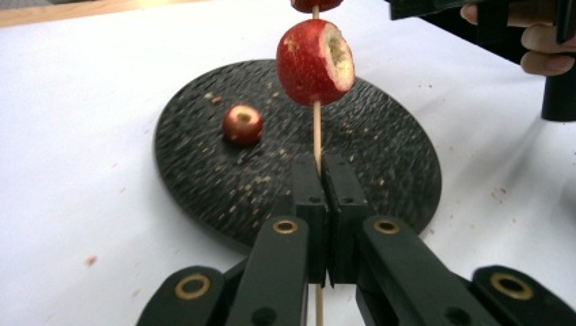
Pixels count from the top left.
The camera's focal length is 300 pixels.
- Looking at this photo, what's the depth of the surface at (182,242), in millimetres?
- Roughly 173 mm.
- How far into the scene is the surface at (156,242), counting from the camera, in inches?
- Roughly 6.7 in from the viewpoint.
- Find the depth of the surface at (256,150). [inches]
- About 8.6 in.
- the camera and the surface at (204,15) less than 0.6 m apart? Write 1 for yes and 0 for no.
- 1
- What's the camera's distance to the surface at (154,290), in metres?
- I'd estimate 0.153 m.
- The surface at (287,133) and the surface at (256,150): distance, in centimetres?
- I get 3.3 cm.
